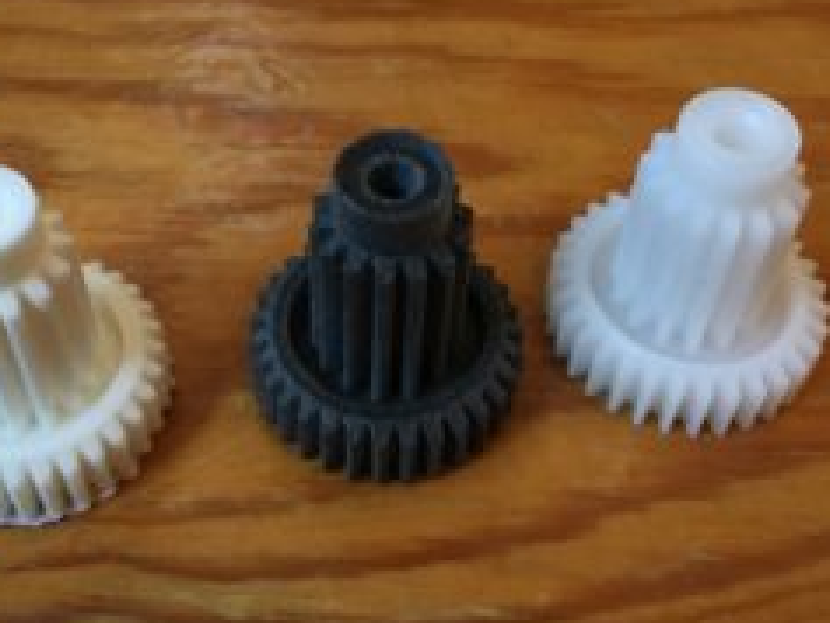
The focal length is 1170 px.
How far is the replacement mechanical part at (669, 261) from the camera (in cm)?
14.8
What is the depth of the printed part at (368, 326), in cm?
14.5
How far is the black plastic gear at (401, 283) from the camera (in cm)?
14.5
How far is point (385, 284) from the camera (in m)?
0.128
